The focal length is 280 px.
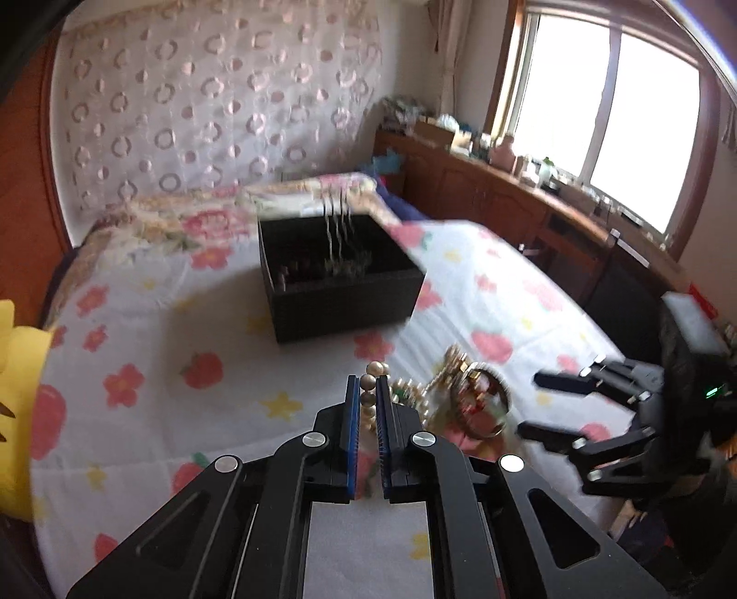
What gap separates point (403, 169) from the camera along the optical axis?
5.911 feet

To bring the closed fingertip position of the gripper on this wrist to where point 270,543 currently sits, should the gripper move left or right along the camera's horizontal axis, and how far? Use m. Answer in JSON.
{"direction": "left", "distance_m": 0.019}

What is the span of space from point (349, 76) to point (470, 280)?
6.655ft

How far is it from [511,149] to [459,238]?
55.04 inches

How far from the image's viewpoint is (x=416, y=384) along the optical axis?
0.217m

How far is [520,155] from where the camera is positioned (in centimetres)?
131.2

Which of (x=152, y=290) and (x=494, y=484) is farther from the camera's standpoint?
(x=152, y=290)

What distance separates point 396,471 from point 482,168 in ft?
5.305

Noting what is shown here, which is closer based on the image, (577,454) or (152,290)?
(577,454)

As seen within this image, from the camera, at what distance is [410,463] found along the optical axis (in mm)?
71

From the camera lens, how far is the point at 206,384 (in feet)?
0.605

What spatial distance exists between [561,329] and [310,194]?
115.4cm

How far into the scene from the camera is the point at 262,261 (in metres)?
0.234

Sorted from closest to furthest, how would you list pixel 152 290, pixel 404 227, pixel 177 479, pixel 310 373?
pixel 177 479, pixel 310 373, pixel 152 290, pixel 404 227

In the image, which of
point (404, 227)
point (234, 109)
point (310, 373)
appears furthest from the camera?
point (234, 109)

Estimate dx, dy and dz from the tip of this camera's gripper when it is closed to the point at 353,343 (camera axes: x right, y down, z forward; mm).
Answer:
(-12, -9, 108)

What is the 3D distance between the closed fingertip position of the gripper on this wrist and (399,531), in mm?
98

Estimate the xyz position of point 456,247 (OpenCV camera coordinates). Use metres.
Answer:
(0.134, -0.100, 0.406)

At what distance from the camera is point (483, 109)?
150.8cm

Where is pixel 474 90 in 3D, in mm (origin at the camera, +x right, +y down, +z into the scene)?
(775, -1628, 1485)

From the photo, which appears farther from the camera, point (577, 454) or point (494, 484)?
point (577, 454)

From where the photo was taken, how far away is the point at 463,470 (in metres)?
0.064

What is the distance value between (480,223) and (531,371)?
1.399 metres

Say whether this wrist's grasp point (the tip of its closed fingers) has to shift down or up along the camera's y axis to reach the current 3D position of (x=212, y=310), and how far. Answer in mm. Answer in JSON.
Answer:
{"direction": "up", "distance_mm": 38}

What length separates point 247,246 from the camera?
1.057 feet

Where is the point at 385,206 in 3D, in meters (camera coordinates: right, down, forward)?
(0.077, -0.461, 1.164)

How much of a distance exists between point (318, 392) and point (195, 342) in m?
0.117
